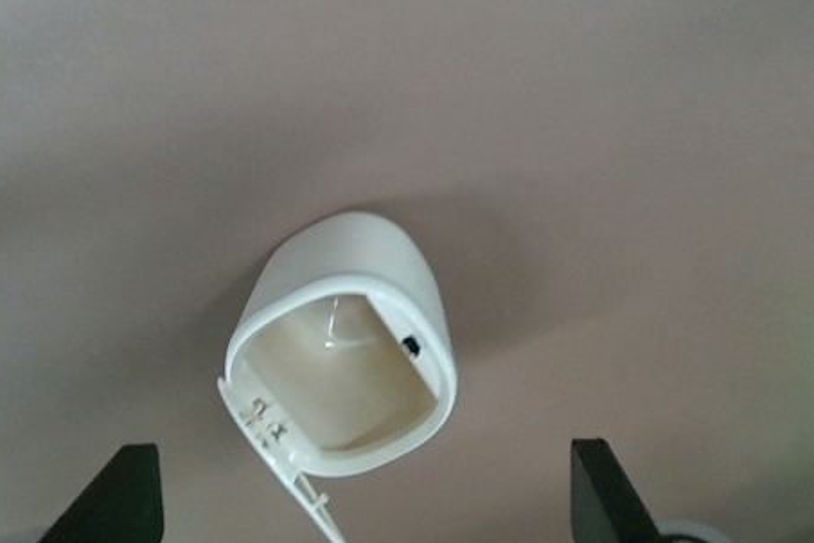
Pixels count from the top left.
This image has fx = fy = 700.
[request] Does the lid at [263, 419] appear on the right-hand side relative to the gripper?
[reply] nope
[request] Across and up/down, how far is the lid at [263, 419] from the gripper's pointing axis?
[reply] Go 0.087 meters left and 0.119 meters down.
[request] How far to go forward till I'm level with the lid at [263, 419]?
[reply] 0.258 meters more.
